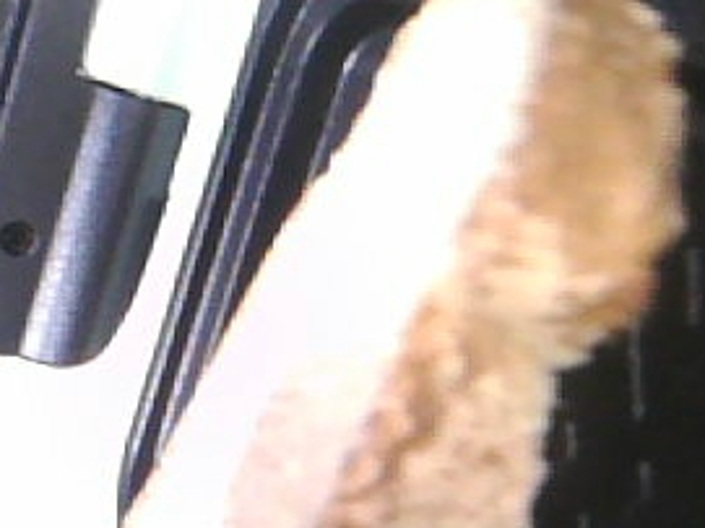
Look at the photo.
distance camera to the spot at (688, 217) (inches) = 6.0
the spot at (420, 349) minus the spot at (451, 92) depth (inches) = -0.8
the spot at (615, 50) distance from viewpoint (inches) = 4.5
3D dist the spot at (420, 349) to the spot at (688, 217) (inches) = 2.6
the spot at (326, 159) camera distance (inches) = 7.8
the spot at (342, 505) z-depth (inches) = 4.0
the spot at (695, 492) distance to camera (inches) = 5.8
